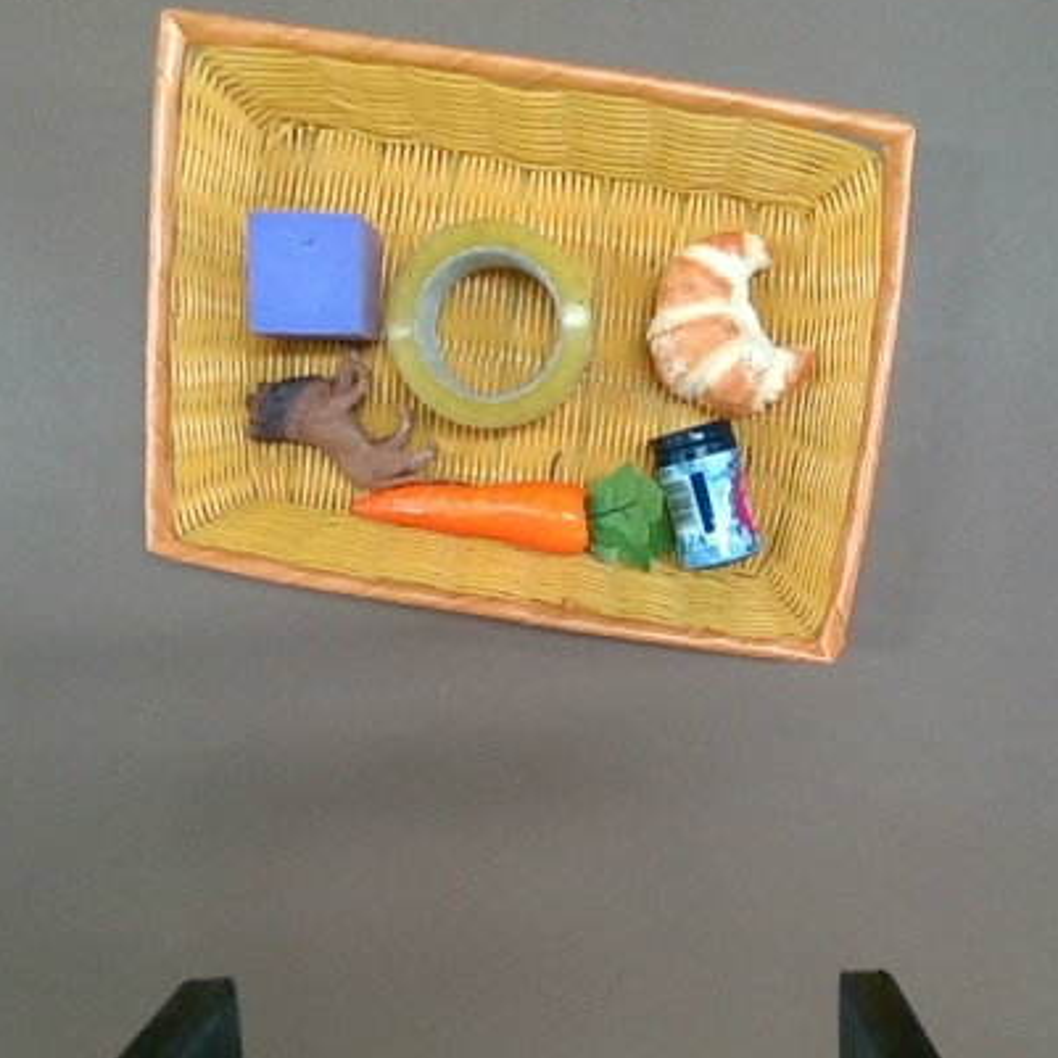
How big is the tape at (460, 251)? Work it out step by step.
Actual size: about 11.1 cm
Opposite edges: (489, 220), (489, 426)
Size in the image = 426 - 220 = 206 px
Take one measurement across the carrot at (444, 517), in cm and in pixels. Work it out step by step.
Actual size: about 13.5 cm
Opposite edges: (362, 517), (587, 517)
Size in the image = 587 - 362 = 225 px
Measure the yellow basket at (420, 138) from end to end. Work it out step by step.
Actual size: about 39.5 cm
Opposite edges: (147, 287), (887, 393)
Size in the image = sqrt((887 - 147)^2 + (393 - 287)^2) = 748 px
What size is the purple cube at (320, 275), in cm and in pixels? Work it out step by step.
Actual size: about 6.7 cm
Opposite edges: (249, 275), (378, 275)
Size in the image = 378 - 249 = 129 px
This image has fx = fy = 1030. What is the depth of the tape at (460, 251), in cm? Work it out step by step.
Depth = focal length * actual size / size in the image = 1030 * 11.1 / 206 = 55.5 cm
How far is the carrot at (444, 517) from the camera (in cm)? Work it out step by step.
Depth = focal length * actual size / size in the image = 1030 * 13.5 / 225 = 61.8 cm
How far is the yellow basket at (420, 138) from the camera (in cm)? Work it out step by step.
Depth = focal length * actual size / size in the image = 1030 * 39.5 / 748 = 54.4 cm
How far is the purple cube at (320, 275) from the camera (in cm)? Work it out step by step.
Depth = focal length * actual size / size in the image = 1030 * 6.7 / 129 = 53.5 cm
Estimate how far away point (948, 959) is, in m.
0.65
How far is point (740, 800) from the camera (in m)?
0.63
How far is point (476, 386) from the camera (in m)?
0.60
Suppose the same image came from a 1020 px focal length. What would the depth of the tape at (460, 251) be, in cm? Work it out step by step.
Depth = focal length * actual size / size in the image = 1020 * 11.1 / 206 = 55.0 cm
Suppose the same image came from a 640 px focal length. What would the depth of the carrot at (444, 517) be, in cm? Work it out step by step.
Depth = focal length * actual size / size in the image = 640 * 13.5 / 225 = 38.4 cm
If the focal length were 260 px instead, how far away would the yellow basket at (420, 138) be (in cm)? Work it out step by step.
Depth = focal length * actual size / size in the image = 260 * 39.5 / 748 = 13.7 cm
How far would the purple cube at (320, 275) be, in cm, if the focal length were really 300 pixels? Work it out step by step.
Depth = focal length * actual size / size in the image = 300 * 6.7 / 129 = 15.6 cm
